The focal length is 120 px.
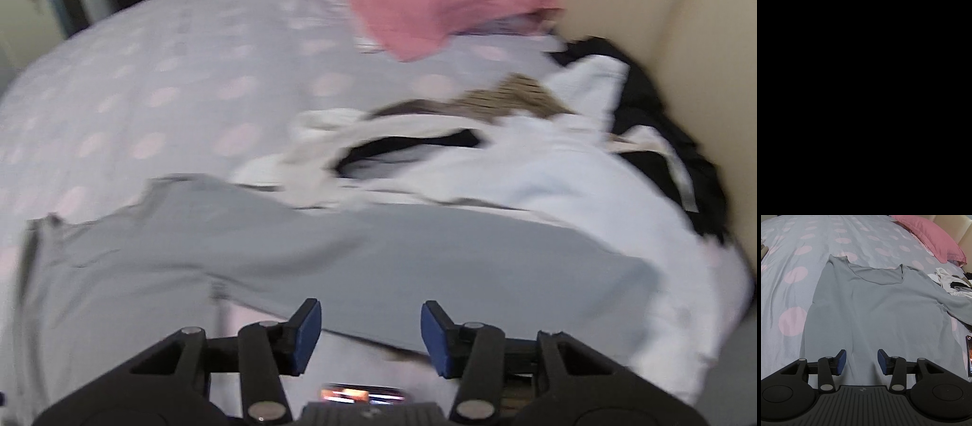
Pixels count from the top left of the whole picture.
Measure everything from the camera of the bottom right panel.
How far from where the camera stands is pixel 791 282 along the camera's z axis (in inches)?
10.62

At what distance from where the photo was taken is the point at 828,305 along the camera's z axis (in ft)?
0.829

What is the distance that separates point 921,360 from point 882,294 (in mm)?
247

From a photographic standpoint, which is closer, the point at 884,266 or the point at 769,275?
the point at 769,275

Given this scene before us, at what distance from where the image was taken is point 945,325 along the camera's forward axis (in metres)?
0.323

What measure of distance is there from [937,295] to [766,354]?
528 millimetres

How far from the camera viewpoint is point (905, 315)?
301 millimetres

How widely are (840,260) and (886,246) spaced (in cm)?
29.3

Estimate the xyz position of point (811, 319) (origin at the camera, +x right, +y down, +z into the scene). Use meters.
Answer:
(-0.112, -0.001, 0.227)

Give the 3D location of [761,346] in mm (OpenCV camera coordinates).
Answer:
(-220, 54, 176)

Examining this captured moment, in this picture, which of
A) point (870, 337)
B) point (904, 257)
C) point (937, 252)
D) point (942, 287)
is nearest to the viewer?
point (870, 337)

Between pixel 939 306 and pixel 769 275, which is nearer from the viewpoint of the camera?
pixel 769 275

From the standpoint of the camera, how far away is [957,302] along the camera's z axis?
38.0 cm

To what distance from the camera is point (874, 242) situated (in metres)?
0.498

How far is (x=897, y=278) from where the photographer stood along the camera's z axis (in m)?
0.375

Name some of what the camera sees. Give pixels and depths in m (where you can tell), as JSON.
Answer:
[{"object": "pink pillow", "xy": [931, 236], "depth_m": 0.669}, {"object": "lit phone", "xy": [971, 356]}]

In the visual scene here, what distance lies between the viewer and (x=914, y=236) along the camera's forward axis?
78.7 cm

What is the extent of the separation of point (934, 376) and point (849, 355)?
0.562 ft
